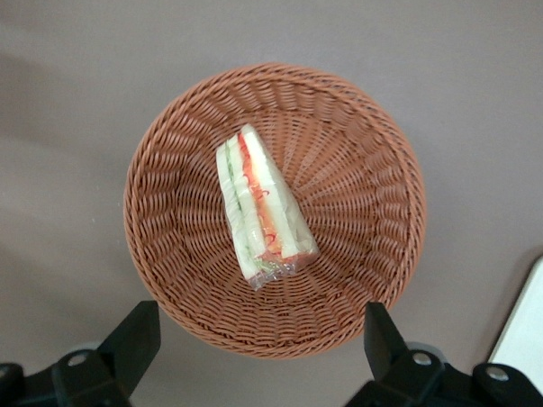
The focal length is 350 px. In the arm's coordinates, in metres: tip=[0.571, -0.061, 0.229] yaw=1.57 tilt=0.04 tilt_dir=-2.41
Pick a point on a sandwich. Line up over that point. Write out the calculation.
Sandwich: at (262, 209)
Spot straight below the gripper: (277, 244)
Gap right in the picture ≈ -0.013 m
Gap up in the picture ≈ 0.024 m
Picture right, in the arm's axes = (cos(yaw), sin(yaw)) = (cos(1.57), sin(1.57)) = (0.001, 1.000)
Picture up, in the arm's axes = (-sin(yaw), cos(yaw)) = (-1.000, 0.001)
Move = gap right × picture right + gap up × picture up = -0.013 × (0.001, 1.000) + 0.024 × (-1.000, 0.001) = (-0.024, -0.013) m
Goal = tip + move = (0.571, -0.061) + (-0.024, -0.013) = (0.547, -0.074) m
Distance to move = √((-0.024)² + (-0.013)²) = 0.027 m
Lined up before the move (within 0.02 m)? 0.027 ≥ 0.02, so no
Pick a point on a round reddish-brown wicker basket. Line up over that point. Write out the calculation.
Round reddish-brown wicker basket: at (360, 174)
Spot straight below the gripper: (277, 244)
Gap right in the picture ≈ 0.083 m
Gap up in the picture ≈ 0.044 m
Picture right, in the arm's axes = (cos(yaw), sin(yaw)) = (cos(1.57), sin(1.57)) = (0.001, 1.000)
Picture up, in the arm's axes = (-sin(yaw), cos(yaw)) = (-1.000, 0.001)
Move = gap right × picture right + gap up × picture up = 0.083 × (0.001, 1.000) + 0.044 × (-1.000, 0.001) = (-0.044, 0.083) m
Goal = tip + move = (0.571, -0.061) + (-0.044, 0.083) = (0.527, 0.022) m
Distance to move = √((-0.044)² + 0.083²) = 0.094 m
Lined up before the move (within 0.02 m)? 0.094 ≥ 0.02, so no
